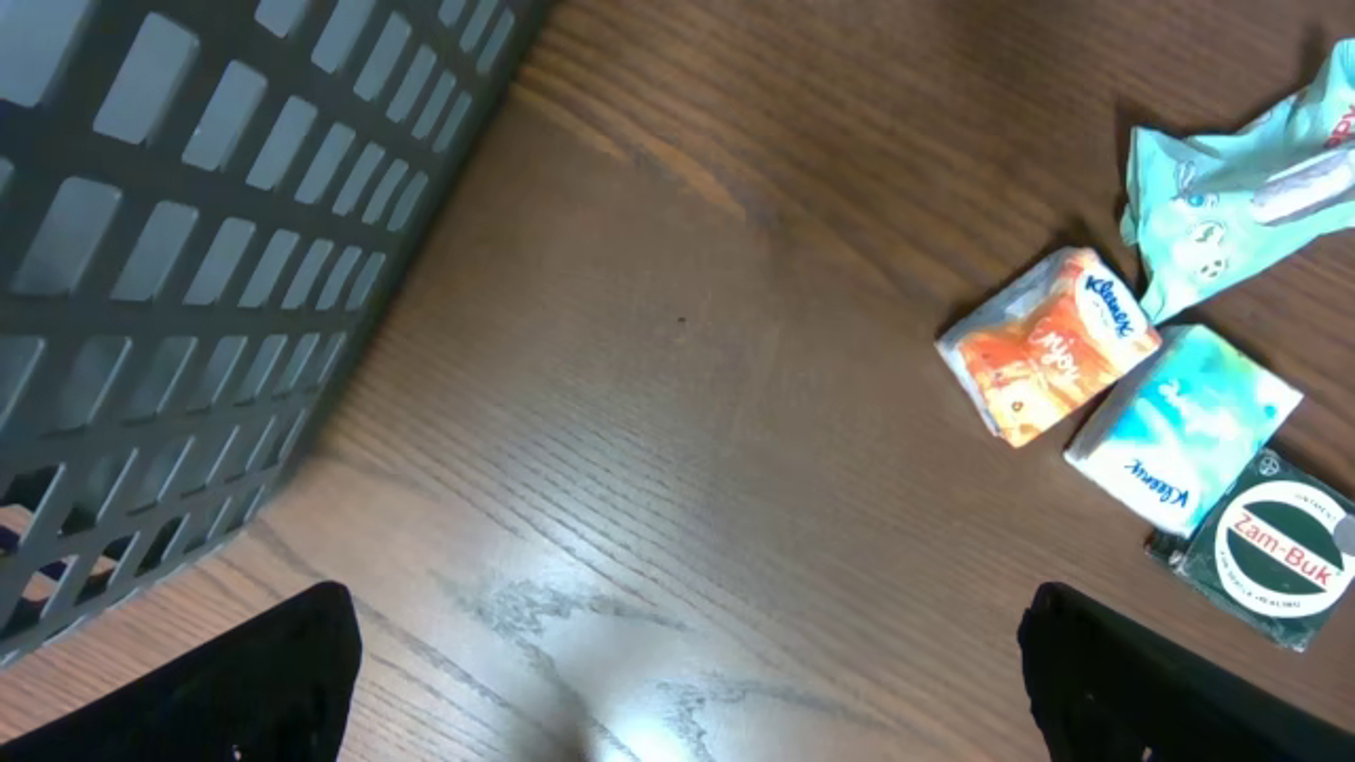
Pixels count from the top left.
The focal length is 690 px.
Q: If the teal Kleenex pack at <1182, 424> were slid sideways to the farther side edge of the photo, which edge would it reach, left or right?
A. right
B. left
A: B
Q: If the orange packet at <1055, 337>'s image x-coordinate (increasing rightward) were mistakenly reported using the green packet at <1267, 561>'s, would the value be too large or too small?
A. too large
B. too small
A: A
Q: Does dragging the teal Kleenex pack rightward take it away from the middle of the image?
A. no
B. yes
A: B
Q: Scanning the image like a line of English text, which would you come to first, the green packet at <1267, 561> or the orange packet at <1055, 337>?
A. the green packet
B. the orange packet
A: B
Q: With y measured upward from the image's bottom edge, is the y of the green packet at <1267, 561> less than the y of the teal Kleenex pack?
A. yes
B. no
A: A
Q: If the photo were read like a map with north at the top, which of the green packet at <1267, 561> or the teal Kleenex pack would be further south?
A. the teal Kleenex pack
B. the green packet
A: B
